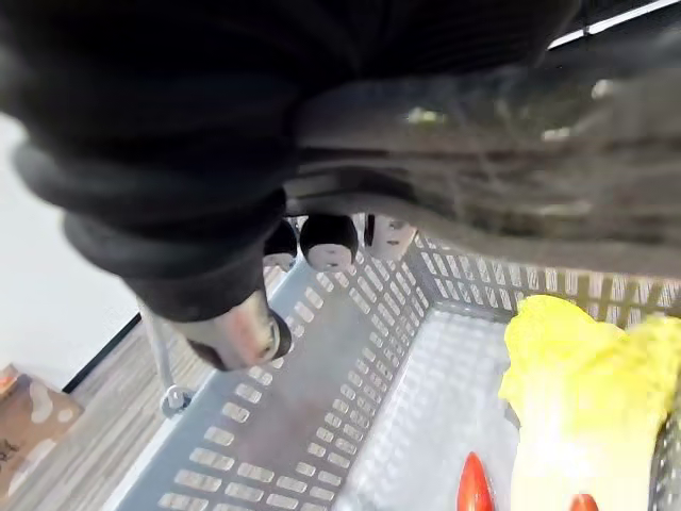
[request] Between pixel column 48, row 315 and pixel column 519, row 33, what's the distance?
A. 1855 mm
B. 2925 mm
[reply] A
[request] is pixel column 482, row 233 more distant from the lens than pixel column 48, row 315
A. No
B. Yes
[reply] A
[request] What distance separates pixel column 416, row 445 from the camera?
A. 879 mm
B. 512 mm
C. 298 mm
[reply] C
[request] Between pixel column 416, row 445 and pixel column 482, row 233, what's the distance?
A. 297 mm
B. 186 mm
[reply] A
